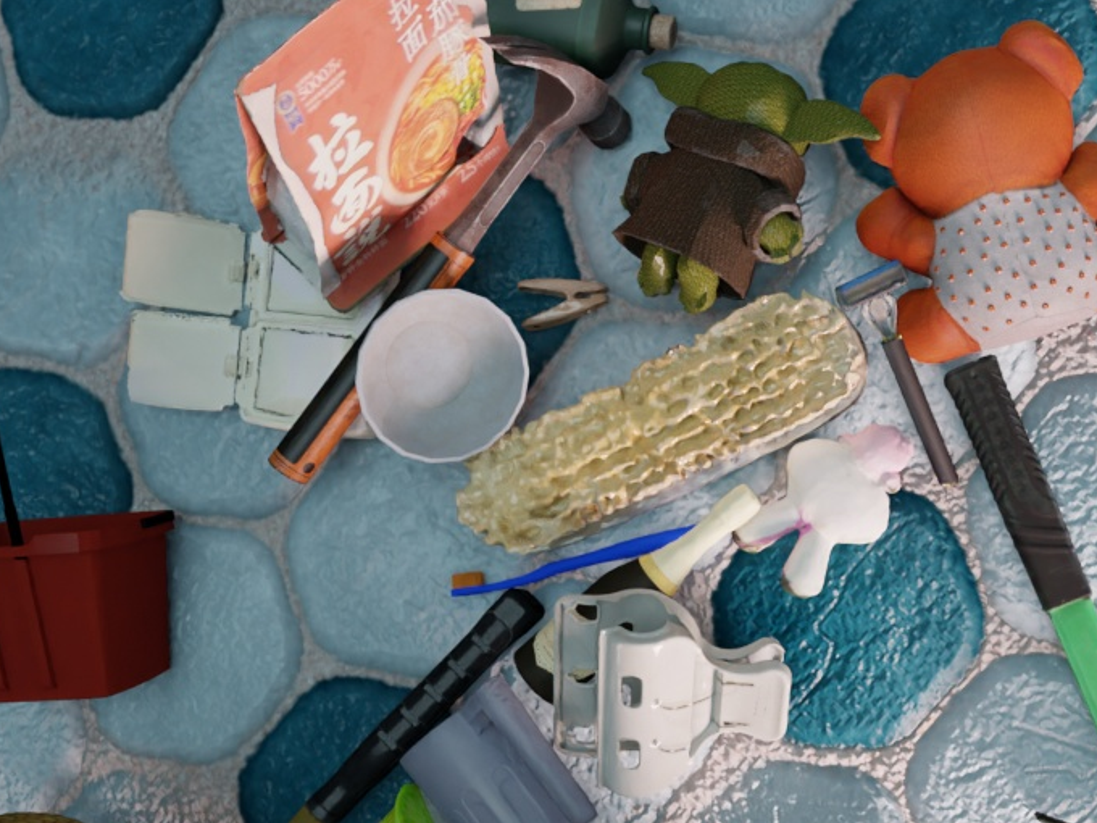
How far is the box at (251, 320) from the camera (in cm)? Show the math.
Edge pixels: (122, 266), (375, 314)
Real size across the line of sight: about 17.1 cm
Size in pixels = sqrt((375 - 122)^2 + (314 - 266)^2) = 258 px
Focal length: about 1480 px
Distance from the camera = focal length * real size / size in pixels = 1480 * 17.1 / 258 = 98.1 cm
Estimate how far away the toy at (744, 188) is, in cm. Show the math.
Edge pixels: (642, 289), (871, 122)
Real size across the line of sight: about 17.3 cm
Size in pixels = sqrt((871 - 642)^2 + (289 - 122)^2) = 283 px
Distance from the camera = focal length * real size / size in pixels = 1480 * 17.3 / 283 = 90.5 cm
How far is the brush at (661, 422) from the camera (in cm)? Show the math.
Edge pixels: (473, 532), (854, 326)
Real size across the line of sight: about 27.1 cm
Size in pixels = sqrt((854 - 473)^2 + (532 - 326)^2) = 433 px
Distance from the camera = focal length * real size / size in pixels = 1480 * 27.1 / 433 = 92.6 cm
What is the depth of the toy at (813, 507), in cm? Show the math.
Edge pixels: (908, 440), (782, 581)
Real size across the line of sight: about 11.7 cm
Size in pixels = sqrt((908 - 782)^2 + (581 - 440)^2) = 189 px
Distance from the camera = focal length * real size / size in pixels = 1480 * 11.7 / 189 = 91.6 cm
